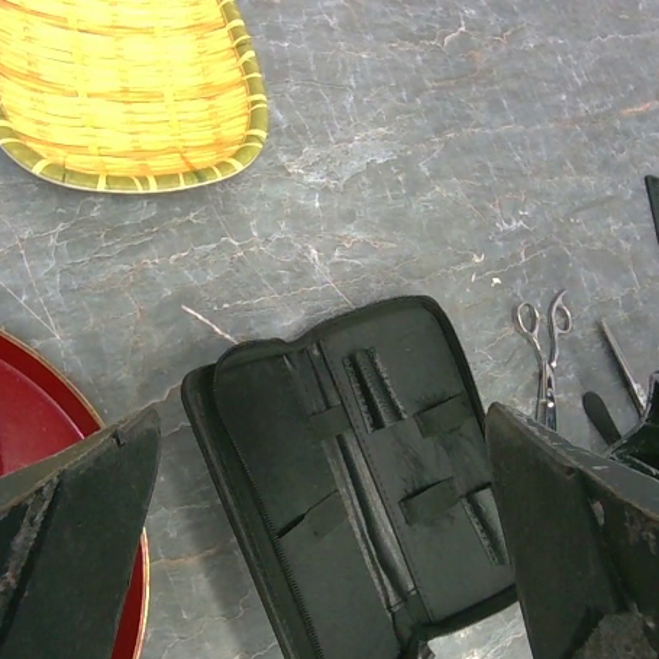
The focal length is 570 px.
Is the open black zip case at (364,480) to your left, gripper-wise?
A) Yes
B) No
B
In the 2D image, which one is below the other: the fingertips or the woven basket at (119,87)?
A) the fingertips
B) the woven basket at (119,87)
A
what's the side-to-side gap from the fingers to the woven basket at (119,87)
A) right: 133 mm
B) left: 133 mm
B
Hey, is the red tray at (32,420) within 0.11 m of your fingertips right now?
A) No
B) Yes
A
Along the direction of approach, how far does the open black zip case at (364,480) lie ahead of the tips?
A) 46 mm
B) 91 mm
B
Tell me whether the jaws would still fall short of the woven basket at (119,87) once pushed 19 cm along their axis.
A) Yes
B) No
A
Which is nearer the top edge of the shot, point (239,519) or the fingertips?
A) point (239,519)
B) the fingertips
B
